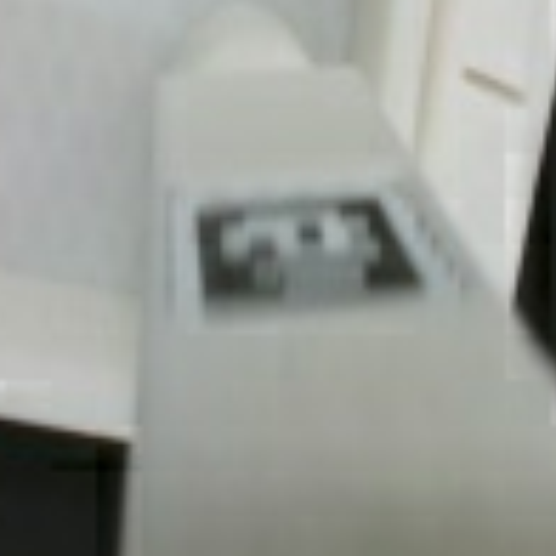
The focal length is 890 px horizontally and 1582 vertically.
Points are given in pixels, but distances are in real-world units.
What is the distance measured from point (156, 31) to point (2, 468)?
2.34 inches

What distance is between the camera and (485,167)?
0.153m

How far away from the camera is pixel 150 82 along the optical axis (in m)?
0.172

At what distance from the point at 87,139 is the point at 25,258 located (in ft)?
0.059

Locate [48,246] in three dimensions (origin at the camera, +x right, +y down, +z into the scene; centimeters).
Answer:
(-4.5, -0.3, 17.4)

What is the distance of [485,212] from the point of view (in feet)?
0.504

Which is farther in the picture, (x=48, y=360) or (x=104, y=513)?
(x=104, y=513)

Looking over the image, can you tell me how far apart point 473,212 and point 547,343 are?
0.161 feet

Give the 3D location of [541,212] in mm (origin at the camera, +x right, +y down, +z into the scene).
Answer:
(55, -8, 188)

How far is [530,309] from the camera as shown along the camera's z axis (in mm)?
192

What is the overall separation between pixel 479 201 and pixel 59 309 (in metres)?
0.077

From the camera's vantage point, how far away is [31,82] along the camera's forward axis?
0.169m

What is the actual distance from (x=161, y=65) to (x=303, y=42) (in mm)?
27

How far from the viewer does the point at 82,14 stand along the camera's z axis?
168mm

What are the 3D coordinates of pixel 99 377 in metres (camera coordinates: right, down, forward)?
(-0.031, 0.010, 0.154)

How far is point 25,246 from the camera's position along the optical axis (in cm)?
17.4

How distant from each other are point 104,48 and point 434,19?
62 mm

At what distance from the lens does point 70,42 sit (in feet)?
0.552

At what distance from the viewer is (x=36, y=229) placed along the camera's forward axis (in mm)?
173
